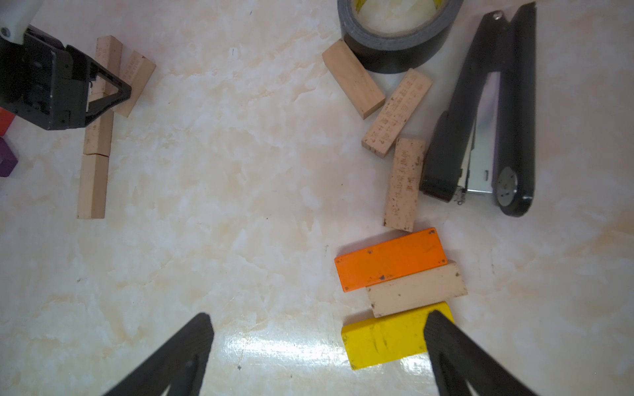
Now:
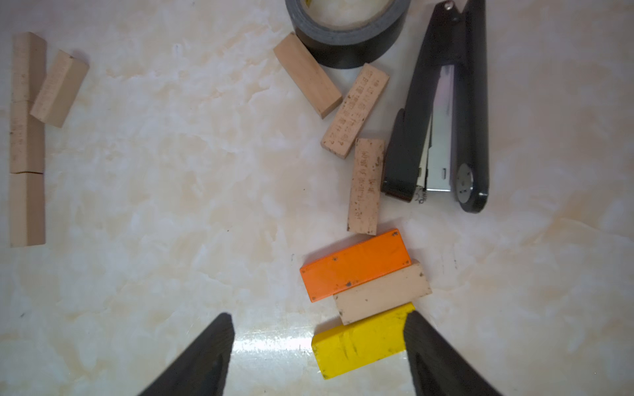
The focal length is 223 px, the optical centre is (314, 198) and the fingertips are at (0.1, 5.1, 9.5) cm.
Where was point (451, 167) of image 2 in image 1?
[493, 170]
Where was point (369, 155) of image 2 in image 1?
[409, 154]
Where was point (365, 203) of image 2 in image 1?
[402, 200]
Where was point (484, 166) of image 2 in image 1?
[529, 170]
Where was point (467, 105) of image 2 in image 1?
[513, 110]
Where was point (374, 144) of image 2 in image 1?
[415, 144]
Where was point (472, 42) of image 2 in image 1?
[520, 50]
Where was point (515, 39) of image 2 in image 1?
[565, 49]
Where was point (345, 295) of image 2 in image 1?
[378, 288]
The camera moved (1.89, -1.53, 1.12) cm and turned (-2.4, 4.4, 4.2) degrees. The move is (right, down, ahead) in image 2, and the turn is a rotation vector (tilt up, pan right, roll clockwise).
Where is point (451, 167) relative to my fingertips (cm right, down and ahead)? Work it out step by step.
Same point in image 1: (493, 170)
Lens distortion: small
Corrected for the turn = (493, 170) rotated by (2.4, -4.4, -4.2) degrees = (465, 150)
Disparity in y = 150 - 167 = -17 px
Pixels from centre = 150 - 198 = -48 px
Depth = (focal length * move down - pixels from centre * move ahead) / disparity = (223 * (-1.53) - (-48) * 1.12) / (-17) = (-341.19 - (-53.76)) / (-17) = -287.43 / (-17) = 16.9 cm
Right of the camera: about 10.4 cm
Down from the camera: about -2.2 cm
Offset = (right, down, depth) - fingertips = (10.4, -2.2, 16.9) - (0.1, 5.1, 9.5) = (10.3, -7.3, 7.4) cm
Would closing now pinch that exact spot? no
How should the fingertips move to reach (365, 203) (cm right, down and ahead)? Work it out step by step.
Same point in image 1: (402, 200)
Lens distortion: small
Corrected for the turn = (402, 200) rotated by (2.4, -4.4, -4.2) degrees = (382, 185)
Disparity in y = 185 - 203 = -18 px
Pixels from centre = 185 - 198 = -13 px
Depth = (focal length * move down - pixels from centre * move ahead) / disparity = (223 * (-1.53) - (-13) * 1.12) / (-18) = (-341.19 - (-14.56)) / (-18) = -326.63 / (-18) = 18.1 cm
Right of the camera = (x - centre x) * depth / focal length = (365 - 314) * 18.1 / 223 = 4.1 cm
Down from the camera = (y - centre y) * depth / focal length = (203 - 198) * 18.1 / 223 = 0.4 cm
Offset = (right, down, depth) - fingertips = (4.1, 0.4, 18.1) - (0.1, 5.1, 9.5) = (4.0, -4.7, 8.6) cm
Would closing now pinch that exact spot? no
